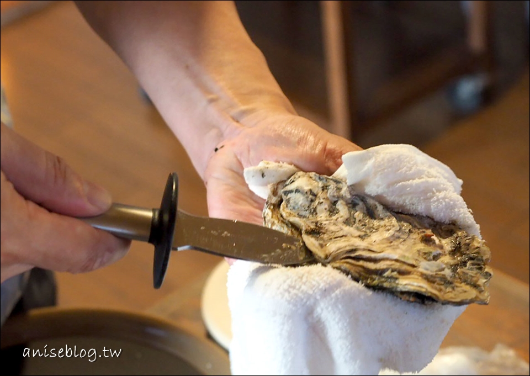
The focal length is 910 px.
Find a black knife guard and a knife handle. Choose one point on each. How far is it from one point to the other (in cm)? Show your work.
Black knife guard: at (164, 228), depth ≈ 40.4 cm
Knife handle: at (146, 225), depth ≈ 40.6 cm
Gap across the image ≈ 0.9 cm
Depth gap = 40.6 - 40.4 = 0.2 cm
Distance = sqrt(gap across the image^2 + depth gap^2) = sqrt(0.9^2 + 0.2^2) = 0.9 cm
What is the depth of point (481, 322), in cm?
55.0
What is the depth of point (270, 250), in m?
0.414
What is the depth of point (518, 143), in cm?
51.8
